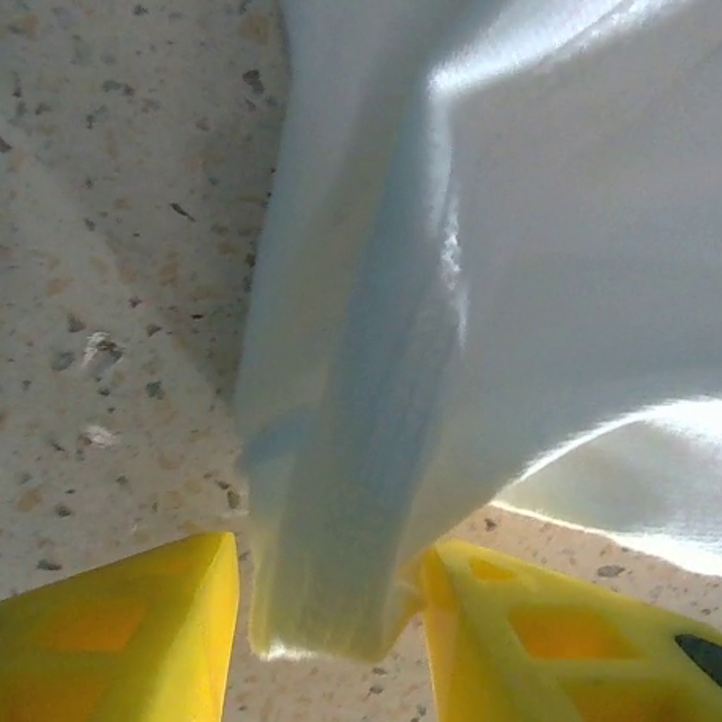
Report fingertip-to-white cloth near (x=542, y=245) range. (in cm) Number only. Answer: 6
